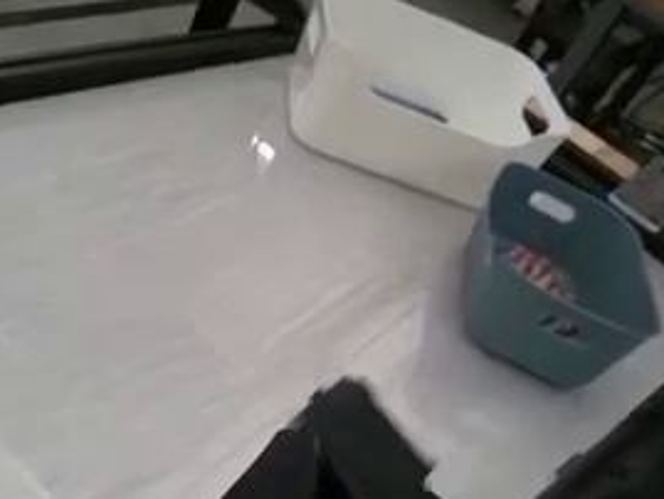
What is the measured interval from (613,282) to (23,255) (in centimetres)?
39.8

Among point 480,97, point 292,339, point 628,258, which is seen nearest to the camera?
point 292,339

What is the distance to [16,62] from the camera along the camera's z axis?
507mm

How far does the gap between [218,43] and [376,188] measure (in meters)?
0.18

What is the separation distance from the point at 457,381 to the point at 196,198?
0.631ft

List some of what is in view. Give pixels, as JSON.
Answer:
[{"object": "small blue-grey bin", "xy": [561, 272]}]

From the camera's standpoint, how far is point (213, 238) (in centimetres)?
47.1

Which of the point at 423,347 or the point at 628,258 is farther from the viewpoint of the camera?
the point at 628,258

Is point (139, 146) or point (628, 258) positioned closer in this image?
point (139, 146)

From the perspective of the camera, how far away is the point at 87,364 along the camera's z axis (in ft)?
1.16

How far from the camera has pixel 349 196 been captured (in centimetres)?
58.1

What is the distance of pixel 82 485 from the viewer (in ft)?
0.99

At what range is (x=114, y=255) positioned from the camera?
419mm

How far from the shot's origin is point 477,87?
2.487ft

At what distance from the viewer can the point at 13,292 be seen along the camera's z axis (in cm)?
36.7

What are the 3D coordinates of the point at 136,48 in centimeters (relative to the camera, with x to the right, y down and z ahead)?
(-14.6, -14.8, 59.6)

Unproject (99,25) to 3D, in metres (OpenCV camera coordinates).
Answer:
(-0.661, -0.630, 2.274)

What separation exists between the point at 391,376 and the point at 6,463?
219mm
